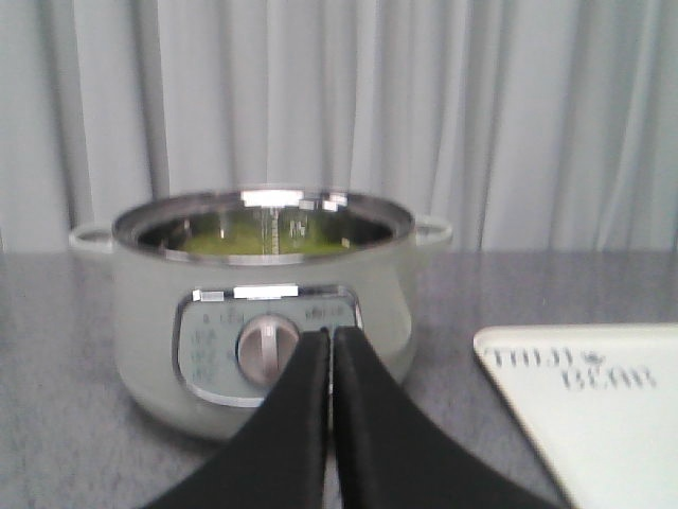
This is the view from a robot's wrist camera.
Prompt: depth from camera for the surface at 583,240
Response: ~81.6 centimetres.

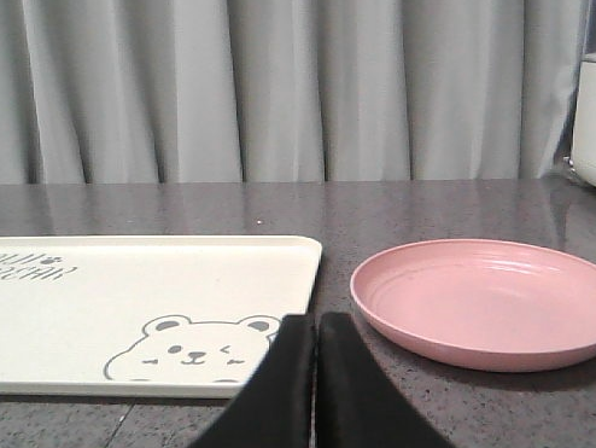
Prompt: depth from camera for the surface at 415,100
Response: ~85.6 centimetres.

